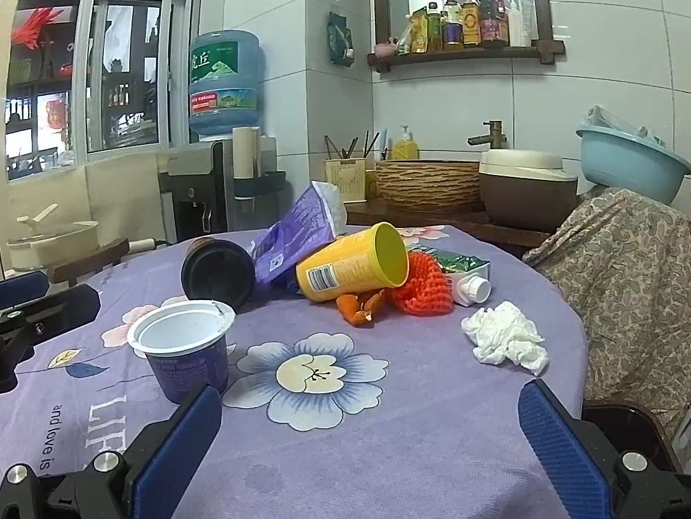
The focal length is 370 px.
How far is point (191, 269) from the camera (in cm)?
38.7
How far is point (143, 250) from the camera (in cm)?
99.2
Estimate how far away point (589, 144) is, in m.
0.805
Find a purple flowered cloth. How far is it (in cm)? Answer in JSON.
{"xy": [368, 480], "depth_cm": 20.1}
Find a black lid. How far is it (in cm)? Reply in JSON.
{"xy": [217, 273], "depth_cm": 39.9}
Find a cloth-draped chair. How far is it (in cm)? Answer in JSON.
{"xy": [638, 281], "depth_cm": 69.1}
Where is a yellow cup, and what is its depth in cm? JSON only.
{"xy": [353, 263], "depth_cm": 38.6}
